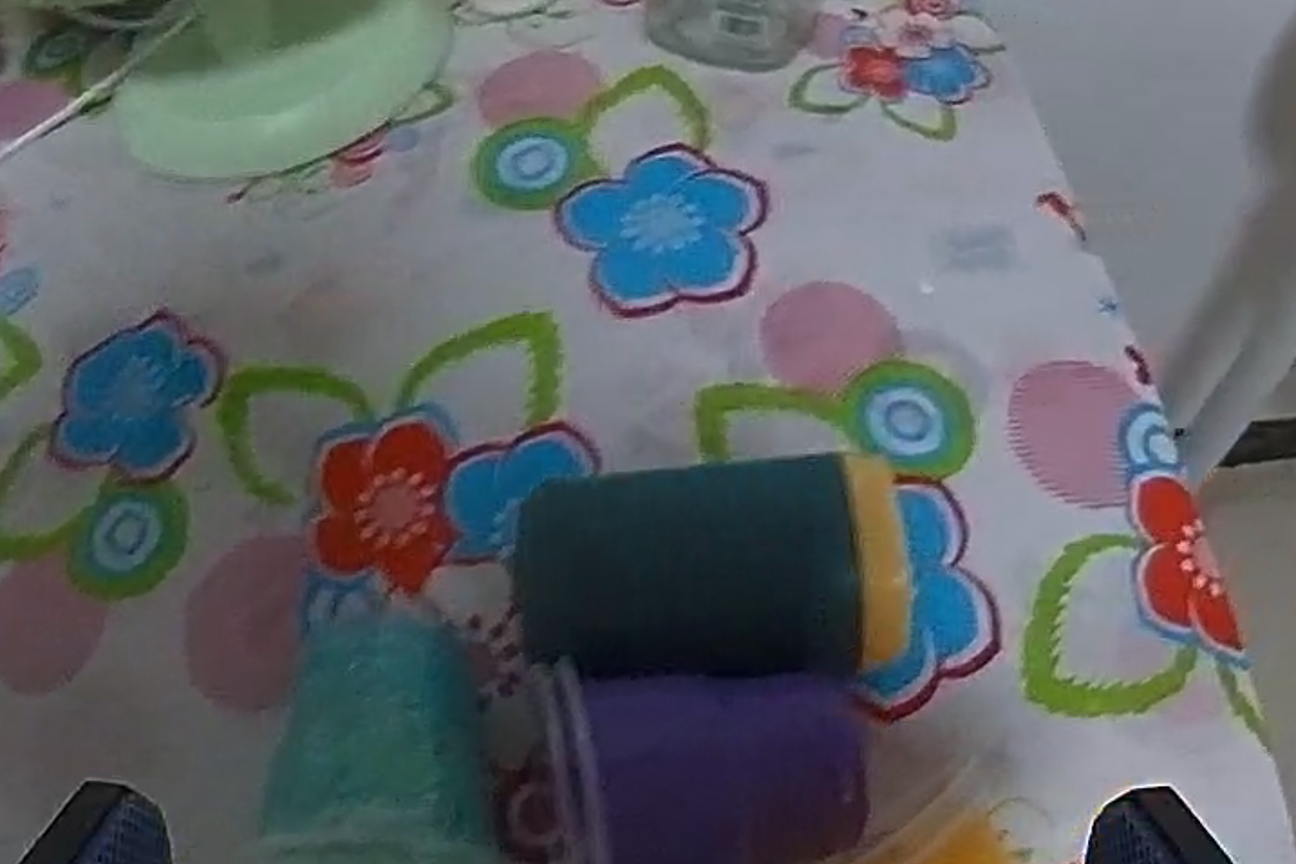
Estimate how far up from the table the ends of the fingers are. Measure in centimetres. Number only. 19.7
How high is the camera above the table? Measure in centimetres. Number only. 32.6
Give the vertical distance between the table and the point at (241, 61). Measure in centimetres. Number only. 2.4
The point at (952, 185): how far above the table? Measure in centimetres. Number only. 0.0
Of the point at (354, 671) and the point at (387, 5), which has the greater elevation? point at (354, 671)
